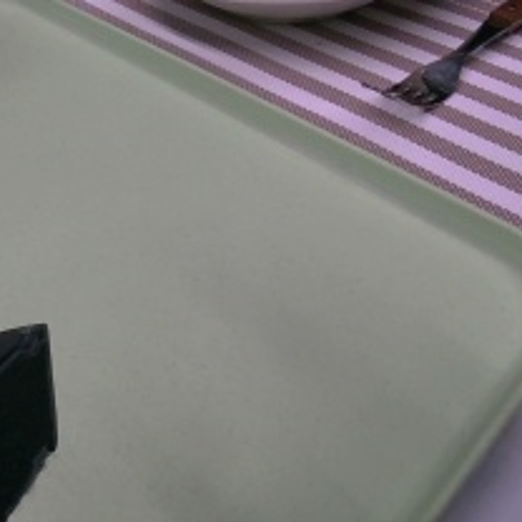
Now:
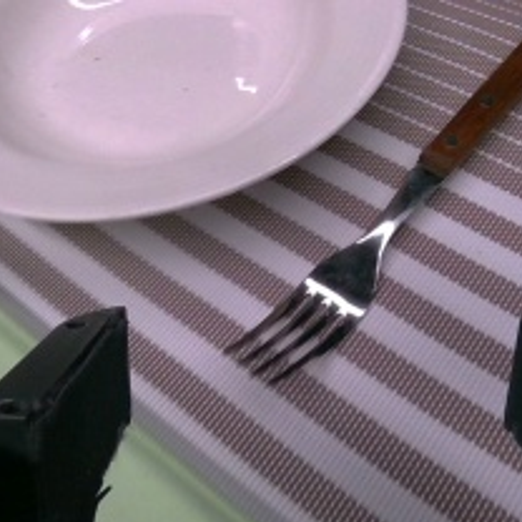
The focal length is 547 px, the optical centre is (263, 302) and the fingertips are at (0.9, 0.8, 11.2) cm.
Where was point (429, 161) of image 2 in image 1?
[496, 18]
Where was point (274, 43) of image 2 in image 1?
out of view
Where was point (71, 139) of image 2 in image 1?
out of view
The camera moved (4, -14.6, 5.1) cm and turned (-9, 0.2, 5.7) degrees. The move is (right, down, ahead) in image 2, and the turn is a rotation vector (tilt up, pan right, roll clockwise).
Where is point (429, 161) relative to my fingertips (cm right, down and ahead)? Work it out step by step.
In image 1: (496, 18)
Lens distortion: small
With the camera's turn undone = (496, 18) rotated by (9, -0.2, -5.7) degrees = (482, -126)
Disparity in y = -126 - 161 = -287 px
Pixels from centre = -126 - 302 = -428 px
Depth = (focal length * move down - pixels from centre * move ahead) / disparity = (547 * (-14.6) - (-428) * 5.1) / (-287) = (-7986.2 - (-2182.8)) / (-287) = -5803.4 / (-287) = 20.2 cm
Right of the camera = (x - centre x) * depth / focal length = (429 - 263) * 20.2 / 547 = 6.1 cm
Down from the camera = (y - centre y) * depth / focal length = (161 - 302) * 20.2 / 547 = -5.2 cm
From the fingertips = (right, down, depth) - fingertips = (6.1, -5.2, 20.2) - (0.9, 0.8, 11.2) = (5.2, -6.0, 9.0) cm
Between the fingers? no
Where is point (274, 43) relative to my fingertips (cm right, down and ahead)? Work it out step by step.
In image 1: out of view, so can't triangulate
Depth by eye ~ 23.6 cm
Right of the camera = (x - centre x) * depth / focal length = (274 - 263) * 23.6 / 547 = 0.5 cm
Down from the camera = (y - centre y) * depth / focal length = (43 - 302) * 23.6 / 547 = -11.2 cm
From the fingertips = (right, down, depth) - fingertips = (0.5, -11.2, 23.6) - (0.9, 0.8, 11.2) = (-0.4, -12.0, 12.4) cm
Between the fingers? no
